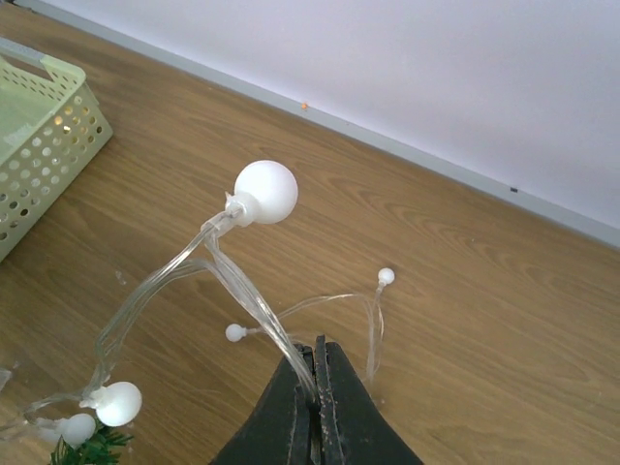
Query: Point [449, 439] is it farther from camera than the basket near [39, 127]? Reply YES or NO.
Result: NO
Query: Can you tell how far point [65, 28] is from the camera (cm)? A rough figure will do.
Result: about 55 cm
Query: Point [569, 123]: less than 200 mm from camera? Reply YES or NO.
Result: NO
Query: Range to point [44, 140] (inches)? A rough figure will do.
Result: about 15 in
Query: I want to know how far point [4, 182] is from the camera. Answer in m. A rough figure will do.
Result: about 0.35 m
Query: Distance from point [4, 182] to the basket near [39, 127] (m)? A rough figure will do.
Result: about 0.06 m
